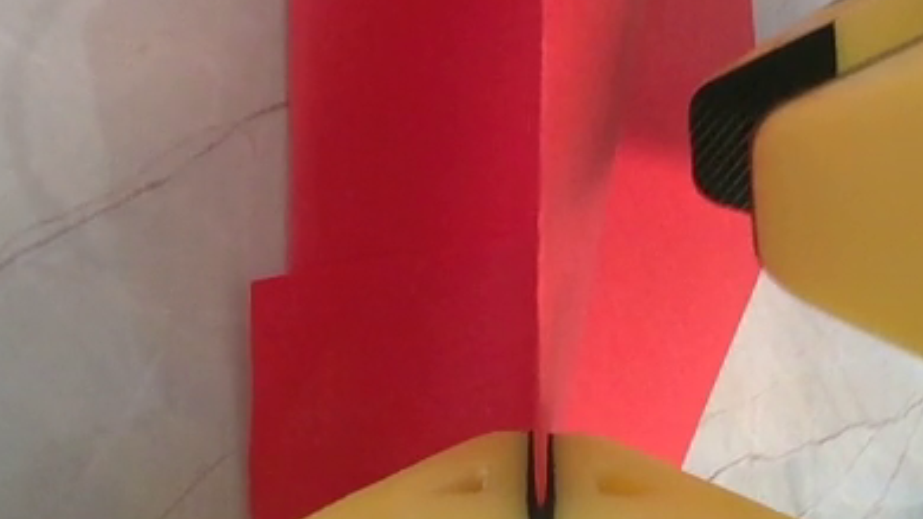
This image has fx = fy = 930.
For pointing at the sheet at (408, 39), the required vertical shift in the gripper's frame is up.
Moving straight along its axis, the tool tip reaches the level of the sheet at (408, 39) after 38 millimetres.
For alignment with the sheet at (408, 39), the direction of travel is left.
